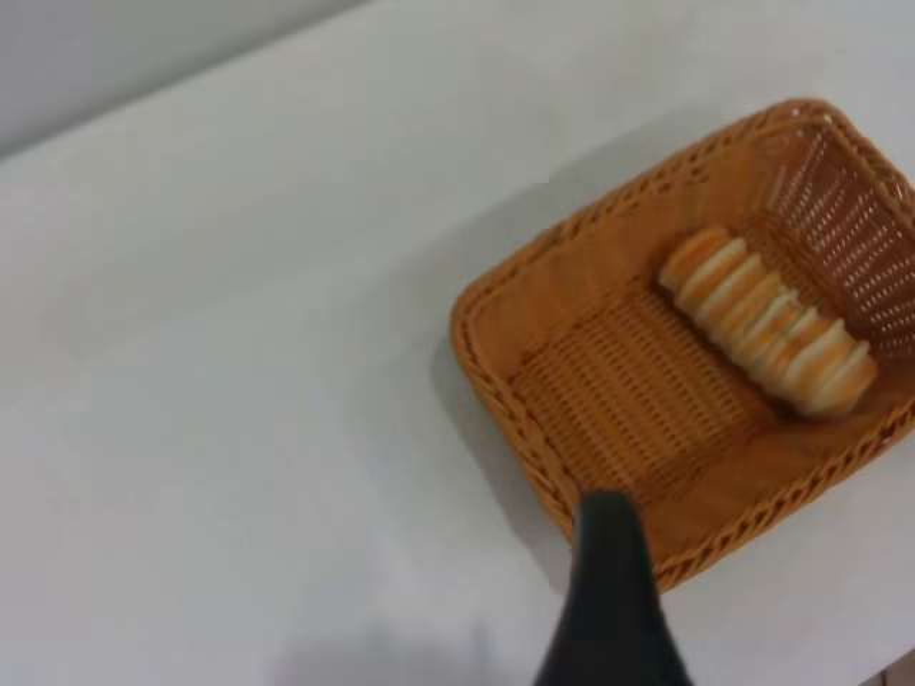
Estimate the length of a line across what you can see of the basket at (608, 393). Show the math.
Physical size: about 21.5 cm
Edge pixels: (626, 186), (819, 493)
Size in the image = sqrt((819 - 626)^2 + (493 - 186)^2) = 363 px
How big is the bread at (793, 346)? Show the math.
Physical size: about 14.6 cm
Edge pixels: (676, 250), (857, 399)
Size in the image = sqrt((857 - 676)^2 + (399 - 250)^2) = 234 px
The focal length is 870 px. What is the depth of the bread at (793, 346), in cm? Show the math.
Depth = focal length * physical size / size in the image = 870 * 14.6 / 234 = 54.3 cm
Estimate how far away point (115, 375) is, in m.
0.581
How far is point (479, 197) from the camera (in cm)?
63.7
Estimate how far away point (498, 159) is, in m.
0.648
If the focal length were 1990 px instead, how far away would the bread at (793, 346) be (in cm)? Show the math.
Depth = focal length * physical size / size in the image = 1990 * 14.6 / 234 = 124.2 cm
